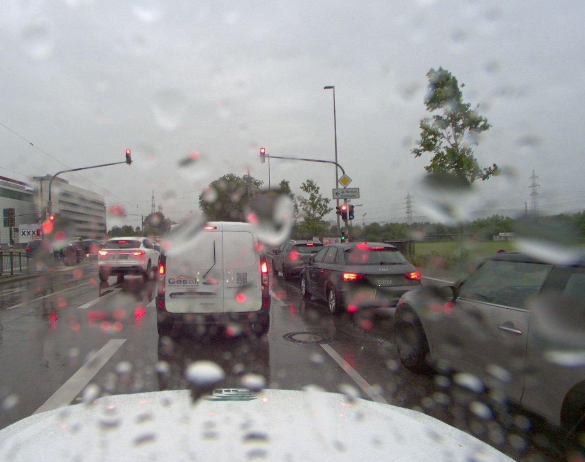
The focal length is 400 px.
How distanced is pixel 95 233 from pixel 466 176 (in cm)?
1449

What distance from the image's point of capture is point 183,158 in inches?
224

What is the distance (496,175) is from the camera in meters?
16.9

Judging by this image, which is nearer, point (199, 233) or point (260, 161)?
point (199, 233)

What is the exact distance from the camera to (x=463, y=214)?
18.1 meters

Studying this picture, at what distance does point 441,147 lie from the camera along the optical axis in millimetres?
18113

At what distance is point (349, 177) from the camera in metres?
24.2

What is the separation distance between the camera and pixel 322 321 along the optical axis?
7651mm

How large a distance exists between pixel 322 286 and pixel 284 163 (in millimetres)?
17141

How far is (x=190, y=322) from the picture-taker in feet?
18.4

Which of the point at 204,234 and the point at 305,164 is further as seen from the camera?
the point at 305,164

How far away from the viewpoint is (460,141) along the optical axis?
1856 cm

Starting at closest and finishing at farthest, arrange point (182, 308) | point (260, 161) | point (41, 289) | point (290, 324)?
1. point (182, 308)
2. point (290, 324)
3. point (41, 289)
4. point (260, 161)

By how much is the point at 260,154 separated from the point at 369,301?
16.8 meters

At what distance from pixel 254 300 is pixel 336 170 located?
25629 mm

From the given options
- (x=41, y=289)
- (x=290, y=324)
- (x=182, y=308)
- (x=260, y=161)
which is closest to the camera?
(x=182, y=308)

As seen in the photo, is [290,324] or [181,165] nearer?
[181,165]

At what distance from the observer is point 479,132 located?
17.8m

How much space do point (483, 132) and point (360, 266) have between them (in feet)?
40.8

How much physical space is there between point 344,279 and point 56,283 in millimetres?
20413

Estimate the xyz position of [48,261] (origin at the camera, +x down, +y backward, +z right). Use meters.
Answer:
(1.51, -18.04, -12.13)

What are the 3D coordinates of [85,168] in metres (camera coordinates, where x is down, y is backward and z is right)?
(-3.57, -21.30, -11.96)

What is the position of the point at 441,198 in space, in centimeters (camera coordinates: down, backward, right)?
(-168, -2336, 761)
